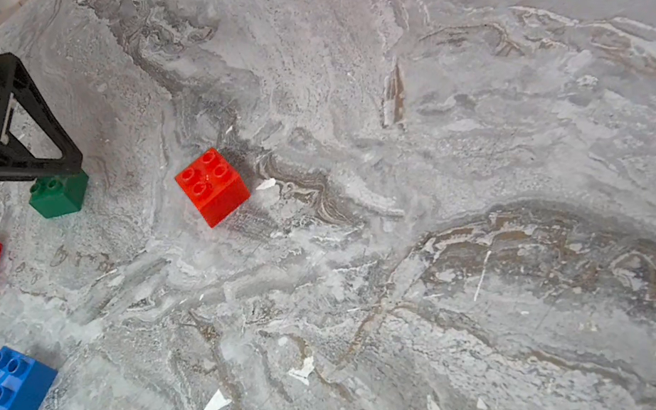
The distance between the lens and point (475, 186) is 0.270 metres.
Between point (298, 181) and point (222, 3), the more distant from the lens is point (222, 3).
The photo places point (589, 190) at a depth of 0.252 metres.
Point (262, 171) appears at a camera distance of 0.318 metres.
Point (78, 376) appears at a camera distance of 0.259 metres.
